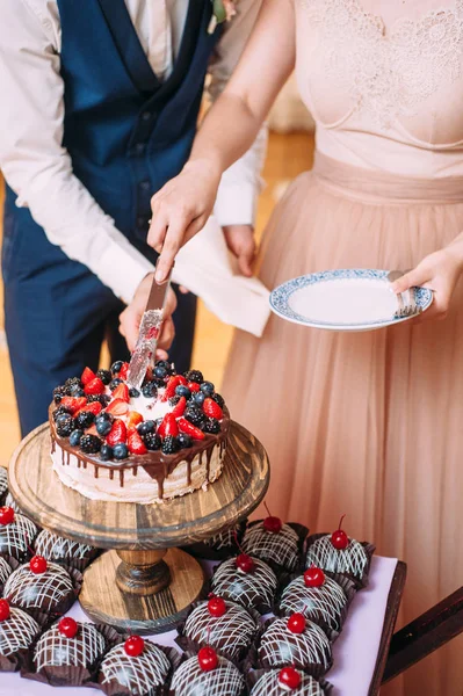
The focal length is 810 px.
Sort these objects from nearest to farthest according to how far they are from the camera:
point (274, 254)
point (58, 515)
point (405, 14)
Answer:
point (58, 515) → point (405, 14) → point (274, 254)

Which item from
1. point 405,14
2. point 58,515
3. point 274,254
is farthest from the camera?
point 274,254

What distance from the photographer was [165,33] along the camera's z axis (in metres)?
1.76

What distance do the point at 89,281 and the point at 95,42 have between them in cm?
54

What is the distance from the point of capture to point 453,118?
154cm

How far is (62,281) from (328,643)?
3.61 feet

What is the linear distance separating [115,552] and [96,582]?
81mm

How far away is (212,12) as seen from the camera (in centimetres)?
185

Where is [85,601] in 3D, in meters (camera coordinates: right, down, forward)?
(-0.23, 0.39, 1.26)

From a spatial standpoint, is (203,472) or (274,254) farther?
(274,254)

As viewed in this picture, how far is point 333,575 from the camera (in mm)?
1324

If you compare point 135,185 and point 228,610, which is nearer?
point 228,610

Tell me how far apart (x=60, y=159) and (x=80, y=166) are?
120 mm

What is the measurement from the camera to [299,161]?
6.22 metres

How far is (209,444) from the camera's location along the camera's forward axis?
46.6 inches

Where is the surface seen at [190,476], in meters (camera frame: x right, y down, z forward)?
(-0.06, 0.19, 1.18)

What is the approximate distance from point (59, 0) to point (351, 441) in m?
1.08

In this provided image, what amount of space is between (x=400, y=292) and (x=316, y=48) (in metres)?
0.54

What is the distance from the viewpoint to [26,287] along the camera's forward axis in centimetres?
196

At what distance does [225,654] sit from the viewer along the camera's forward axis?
1.13 metres

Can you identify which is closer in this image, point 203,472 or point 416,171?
point 203,472

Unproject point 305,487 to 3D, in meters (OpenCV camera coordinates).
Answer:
(0.17, 0.32, 1.83)

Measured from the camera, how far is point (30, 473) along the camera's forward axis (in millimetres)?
1227
